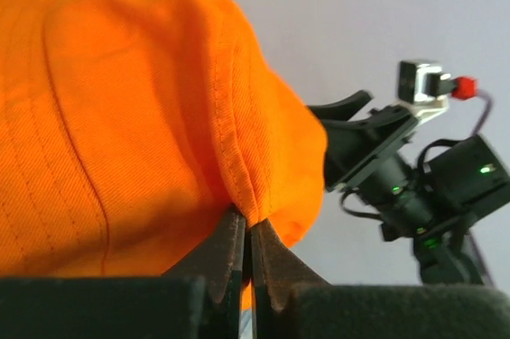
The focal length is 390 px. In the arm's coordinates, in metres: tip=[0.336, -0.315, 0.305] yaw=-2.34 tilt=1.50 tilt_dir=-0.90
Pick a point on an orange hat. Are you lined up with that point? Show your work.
Orange hat: at (87, 115)
Where the gripper would land if lowered straight down: (247, 217)
Offset right in the picture ≈ -0.051 m
Offset up in the picture ≈ 0.027 m
Picture right, in the arm's axes = (cos(yaw), sin(yaw)) = (cos(-2.34), sin(-2.34)) = (-0.696, -0.718)
Picture up, in the arm's axes = (-sin(yaw), cos(yaw)) = (0.718, -0.696)
Move = offset right × picture right + offset up × picture up = -0.051 × (-0.696, -0.718) + 0.027 × (0.718, -0.696) = (0.055, 0.018) m
New position = tip + move = (0.336, -0.315) + (0.055, 0.018) = (0.391, -0.297) m
Distance to move = √(0.055² + 0.018²) = 0.058 m
Lined up (within 0.02 m)? 0.058 ≥ 0.02, so no
